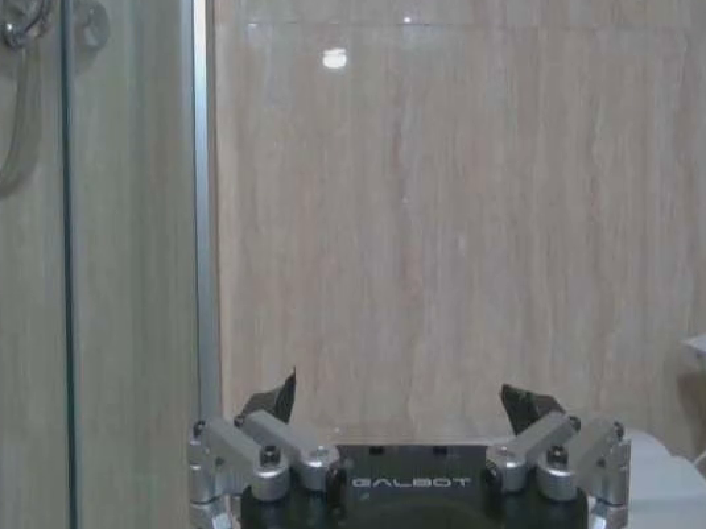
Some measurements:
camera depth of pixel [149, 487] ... 617 millimeters
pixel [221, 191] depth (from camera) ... 818 millimeters
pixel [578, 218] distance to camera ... 842 millimeters
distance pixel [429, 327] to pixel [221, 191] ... 439 millimeters
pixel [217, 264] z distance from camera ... 812 millimeters
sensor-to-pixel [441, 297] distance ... 828 millimeters
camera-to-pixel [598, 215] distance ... 843 millimeters
